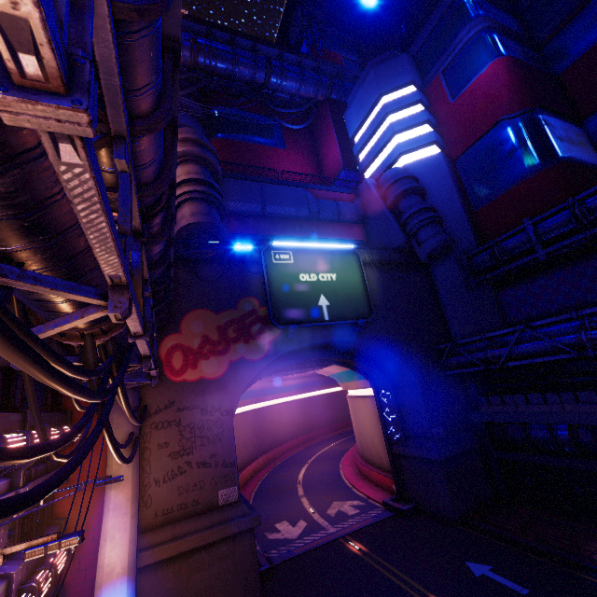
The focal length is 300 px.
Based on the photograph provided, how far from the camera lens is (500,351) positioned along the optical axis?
18375 millimetres

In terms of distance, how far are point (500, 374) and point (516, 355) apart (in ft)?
13.4

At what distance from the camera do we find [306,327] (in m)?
19.4

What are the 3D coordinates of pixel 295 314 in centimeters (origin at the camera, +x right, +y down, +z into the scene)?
(-20, 102, 1870)

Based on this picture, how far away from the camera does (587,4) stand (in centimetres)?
2425

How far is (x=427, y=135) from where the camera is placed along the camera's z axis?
27.9 meters

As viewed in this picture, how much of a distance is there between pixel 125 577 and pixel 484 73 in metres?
37.2

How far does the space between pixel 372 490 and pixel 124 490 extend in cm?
2145

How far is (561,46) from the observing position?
26016 mm

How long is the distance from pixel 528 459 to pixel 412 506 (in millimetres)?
8105

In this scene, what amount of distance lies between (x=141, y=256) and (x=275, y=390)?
46877 mm

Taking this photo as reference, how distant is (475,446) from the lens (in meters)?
20.5

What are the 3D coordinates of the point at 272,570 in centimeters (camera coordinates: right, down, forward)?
(-146, 1546, 1697)

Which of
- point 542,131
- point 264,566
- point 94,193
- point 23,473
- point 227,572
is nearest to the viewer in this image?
point 94,193

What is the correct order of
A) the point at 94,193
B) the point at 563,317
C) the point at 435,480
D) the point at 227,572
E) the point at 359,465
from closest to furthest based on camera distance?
the point at 94,193
the point at 227,572
the point at 563,317
the point at 435,480
the point at 359,465

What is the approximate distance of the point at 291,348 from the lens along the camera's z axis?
60.8 ft

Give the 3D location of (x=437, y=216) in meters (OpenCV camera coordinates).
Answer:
(10.27, -6.05, 22.12)

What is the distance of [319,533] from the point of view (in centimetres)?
2033

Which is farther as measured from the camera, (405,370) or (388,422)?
(388,422)

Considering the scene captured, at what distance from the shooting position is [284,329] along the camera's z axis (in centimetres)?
1880

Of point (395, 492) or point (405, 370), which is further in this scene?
point (395, 492)

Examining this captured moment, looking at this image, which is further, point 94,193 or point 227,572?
point 227,572

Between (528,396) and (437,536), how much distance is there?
9.95 m
